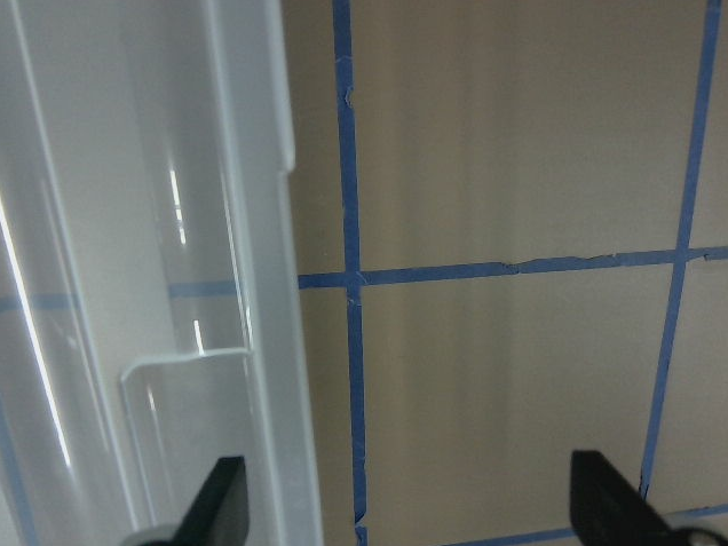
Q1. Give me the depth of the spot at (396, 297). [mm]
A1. 362 millimetres

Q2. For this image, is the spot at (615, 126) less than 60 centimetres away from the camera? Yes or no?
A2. yes

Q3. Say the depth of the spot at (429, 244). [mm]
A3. 353 millimetres

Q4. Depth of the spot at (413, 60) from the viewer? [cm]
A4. 31.6 centimetres

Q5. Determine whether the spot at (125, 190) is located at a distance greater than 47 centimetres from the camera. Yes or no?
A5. no

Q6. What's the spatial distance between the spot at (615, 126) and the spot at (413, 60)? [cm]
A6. 14.2 centimetres

